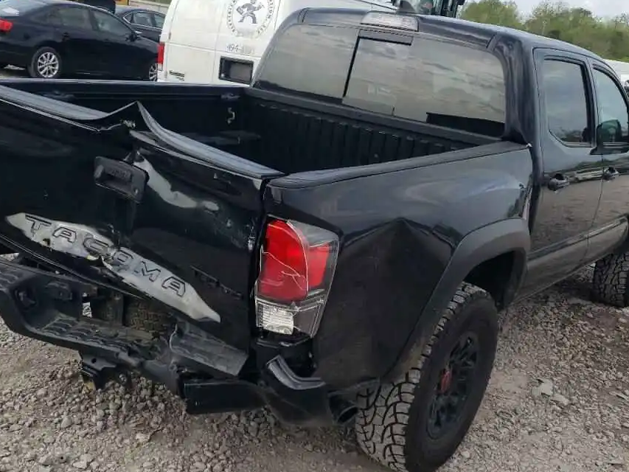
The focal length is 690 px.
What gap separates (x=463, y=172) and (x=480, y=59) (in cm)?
100

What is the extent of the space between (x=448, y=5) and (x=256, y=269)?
1850 centimetres

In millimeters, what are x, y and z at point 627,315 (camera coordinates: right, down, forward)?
(2395, 603, 5378)

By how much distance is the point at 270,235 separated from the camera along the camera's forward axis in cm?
219

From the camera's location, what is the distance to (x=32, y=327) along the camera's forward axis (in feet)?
8.61

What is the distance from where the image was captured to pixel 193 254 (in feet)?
7.75

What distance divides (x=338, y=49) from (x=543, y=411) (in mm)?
2315

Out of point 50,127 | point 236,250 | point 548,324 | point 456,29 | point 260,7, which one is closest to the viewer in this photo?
point 236,250

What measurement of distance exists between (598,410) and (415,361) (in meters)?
1.76

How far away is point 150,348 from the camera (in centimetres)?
253

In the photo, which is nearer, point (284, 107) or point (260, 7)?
point (284, 107)

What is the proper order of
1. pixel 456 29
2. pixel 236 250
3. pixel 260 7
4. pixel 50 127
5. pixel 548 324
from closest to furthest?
pixel 236 250, pixel 50 127, pixel 456 29, pixel 548 324, pixel 260 7

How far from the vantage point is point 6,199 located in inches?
114

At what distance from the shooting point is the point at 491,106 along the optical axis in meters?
3.49

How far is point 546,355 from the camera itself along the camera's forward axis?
14.7ft

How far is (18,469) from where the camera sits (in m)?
2.73

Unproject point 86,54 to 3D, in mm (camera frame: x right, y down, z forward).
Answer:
(-4105, -3260, 12131)

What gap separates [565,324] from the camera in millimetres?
5019

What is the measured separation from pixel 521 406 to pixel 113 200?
247 centimetres

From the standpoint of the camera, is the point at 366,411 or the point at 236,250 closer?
the point at 236,250

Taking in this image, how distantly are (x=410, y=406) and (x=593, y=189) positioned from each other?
203cm

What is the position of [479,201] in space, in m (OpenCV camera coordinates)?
(0.68, -0.14, 2.86)

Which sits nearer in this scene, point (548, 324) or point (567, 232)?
point (567, 232)
